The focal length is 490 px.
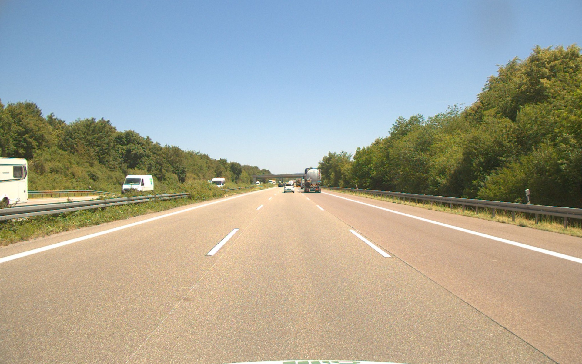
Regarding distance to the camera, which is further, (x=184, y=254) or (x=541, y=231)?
(x=541, y=231)

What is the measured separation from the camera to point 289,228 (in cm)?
1653

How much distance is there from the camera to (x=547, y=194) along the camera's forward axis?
27190 millimetres

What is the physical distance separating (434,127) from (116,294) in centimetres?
5611

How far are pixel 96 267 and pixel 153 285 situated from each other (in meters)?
2.06

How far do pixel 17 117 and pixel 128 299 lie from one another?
7327 cm

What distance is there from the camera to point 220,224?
58.3 ft

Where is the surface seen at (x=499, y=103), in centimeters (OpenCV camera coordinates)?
(2027, -712, 4868)

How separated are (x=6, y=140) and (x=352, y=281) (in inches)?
2507

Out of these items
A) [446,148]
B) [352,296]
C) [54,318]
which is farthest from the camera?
[446,148]

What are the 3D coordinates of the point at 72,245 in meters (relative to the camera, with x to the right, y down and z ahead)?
(-5.42, 1.53, 11.86)

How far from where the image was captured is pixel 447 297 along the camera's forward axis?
21.7 ft

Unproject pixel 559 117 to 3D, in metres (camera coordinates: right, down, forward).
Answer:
(14.48, -3.22, 26.90)

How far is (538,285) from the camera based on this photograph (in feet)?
24.4

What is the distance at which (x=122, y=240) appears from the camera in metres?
12.8

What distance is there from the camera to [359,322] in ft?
17.8

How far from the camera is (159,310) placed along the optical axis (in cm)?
580

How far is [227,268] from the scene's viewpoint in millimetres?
8776

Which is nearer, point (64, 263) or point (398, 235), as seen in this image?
point (64, 263)

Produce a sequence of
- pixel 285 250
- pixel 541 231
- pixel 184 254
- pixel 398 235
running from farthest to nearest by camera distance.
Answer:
1. pixel 541 231
2. pixel 398 235
3. pixel 285 250
4. pixel 184 254

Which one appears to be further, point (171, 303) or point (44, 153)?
point (44, 153)

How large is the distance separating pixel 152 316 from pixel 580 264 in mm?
8167

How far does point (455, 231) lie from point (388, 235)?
2.84 metres
